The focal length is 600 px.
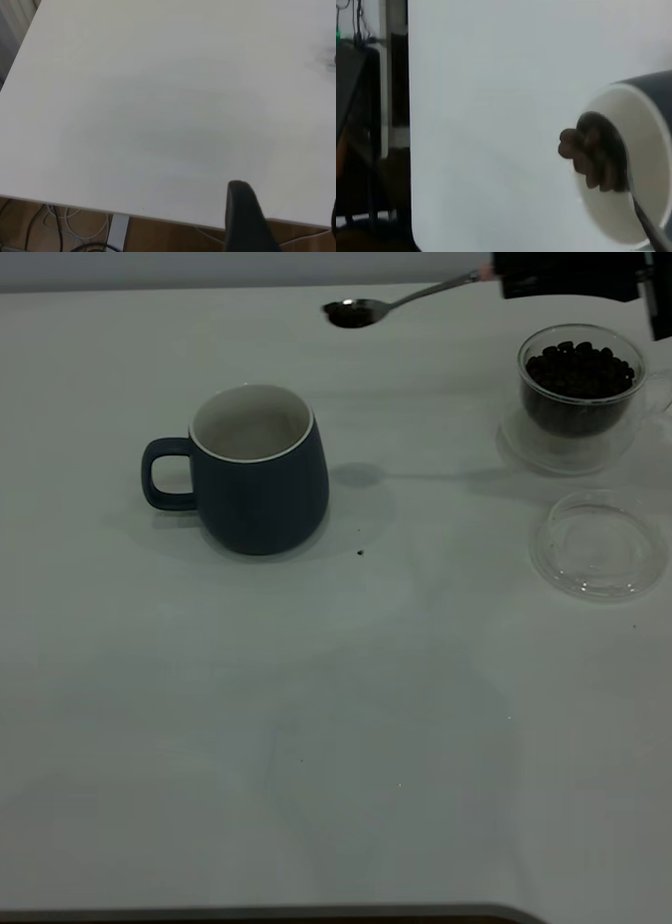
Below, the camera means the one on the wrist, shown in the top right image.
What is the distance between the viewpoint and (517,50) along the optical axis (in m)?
0.55

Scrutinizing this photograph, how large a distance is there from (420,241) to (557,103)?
1.505 ft

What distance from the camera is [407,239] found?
2.10m

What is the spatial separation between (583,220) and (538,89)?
0.397 feet

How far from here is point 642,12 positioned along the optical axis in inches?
15.65

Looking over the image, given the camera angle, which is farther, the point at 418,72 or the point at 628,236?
the point at 418,72

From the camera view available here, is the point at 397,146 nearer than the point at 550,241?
No

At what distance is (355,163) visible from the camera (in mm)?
1770

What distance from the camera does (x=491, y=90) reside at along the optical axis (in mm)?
612

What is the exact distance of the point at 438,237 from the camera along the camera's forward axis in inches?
31.59

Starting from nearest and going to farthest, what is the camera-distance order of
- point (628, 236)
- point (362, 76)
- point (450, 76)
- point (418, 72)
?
point (628, 236), point (450, 76), point (418, 72), point (362, 76)

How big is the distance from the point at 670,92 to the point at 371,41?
3.791 ft

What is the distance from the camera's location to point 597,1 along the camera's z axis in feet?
1.44

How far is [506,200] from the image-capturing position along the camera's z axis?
0.60 meters

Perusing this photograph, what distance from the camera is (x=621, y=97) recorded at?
282 mm

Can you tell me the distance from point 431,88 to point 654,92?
21.03 inches

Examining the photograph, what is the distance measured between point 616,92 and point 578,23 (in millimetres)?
190

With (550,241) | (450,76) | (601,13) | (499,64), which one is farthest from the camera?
(450,76)

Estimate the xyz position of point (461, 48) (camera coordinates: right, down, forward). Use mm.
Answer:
(-47, -85, 674)

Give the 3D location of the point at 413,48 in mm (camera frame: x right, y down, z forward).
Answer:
(-123, -105, 828)

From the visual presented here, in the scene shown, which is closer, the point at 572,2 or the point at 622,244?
the point at 622,244

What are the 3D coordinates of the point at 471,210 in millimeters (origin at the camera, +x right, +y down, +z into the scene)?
(-37, 97, 686)

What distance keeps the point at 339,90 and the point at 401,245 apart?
844 millimetres
